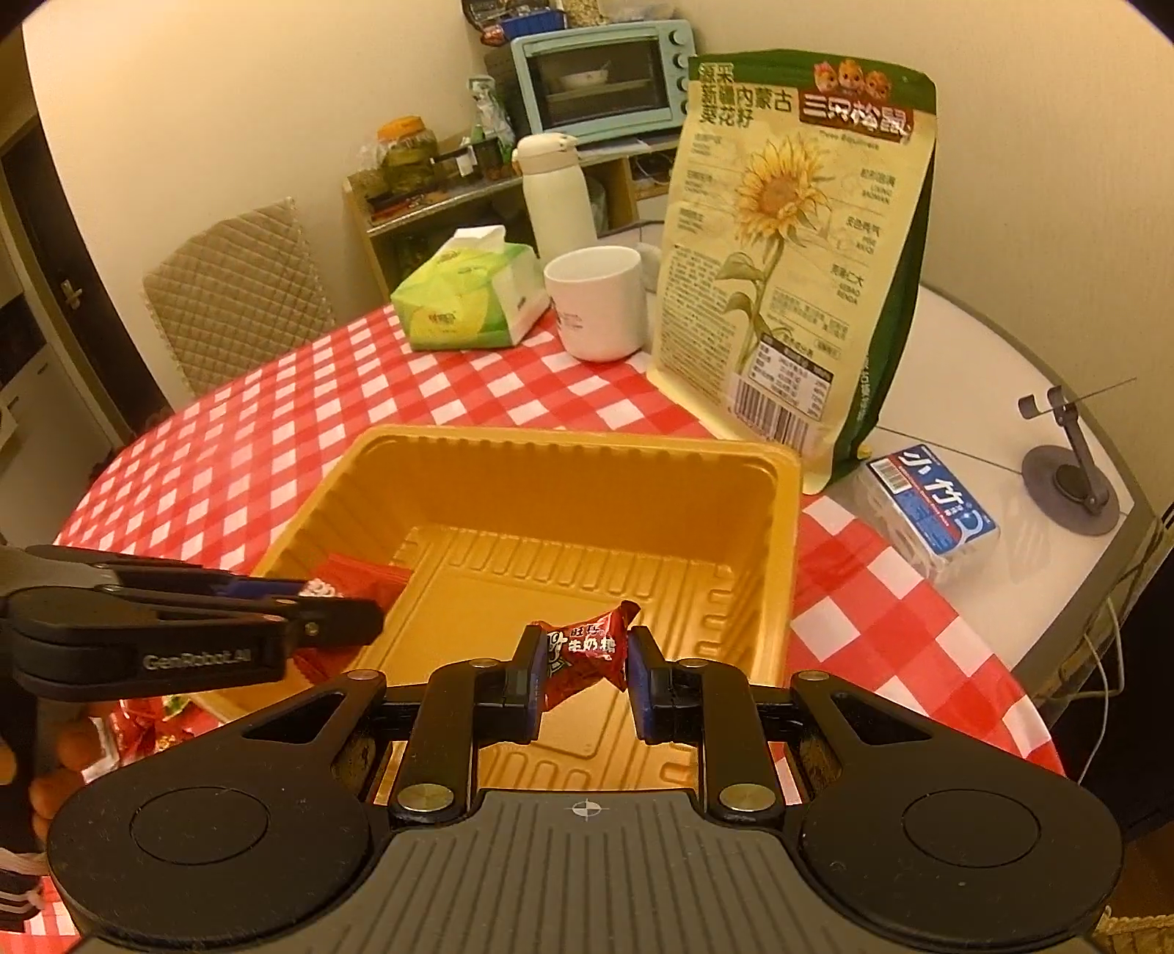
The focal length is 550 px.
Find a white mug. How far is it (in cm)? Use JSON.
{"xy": [596, 286], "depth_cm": 41.9}
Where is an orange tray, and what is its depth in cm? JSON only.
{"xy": [511, 528], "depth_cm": 34.6}
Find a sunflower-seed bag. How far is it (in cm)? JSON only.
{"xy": [797, 220], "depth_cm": 27.4}
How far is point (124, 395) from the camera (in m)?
2.401
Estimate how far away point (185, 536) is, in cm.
43.6
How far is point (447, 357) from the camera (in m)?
0.550
